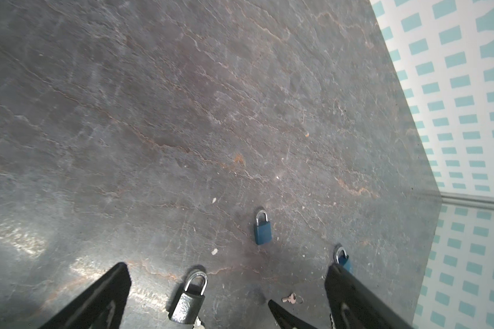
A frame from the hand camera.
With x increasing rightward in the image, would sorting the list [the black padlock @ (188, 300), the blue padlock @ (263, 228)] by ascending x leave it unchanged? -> yes
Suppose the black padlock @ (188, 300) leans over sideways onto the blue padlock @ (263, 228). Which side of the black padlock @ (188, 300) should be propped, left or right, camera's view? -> right
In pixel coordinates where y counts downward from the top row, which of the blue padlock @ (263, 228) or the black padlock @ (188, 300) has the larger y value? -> the black padlock
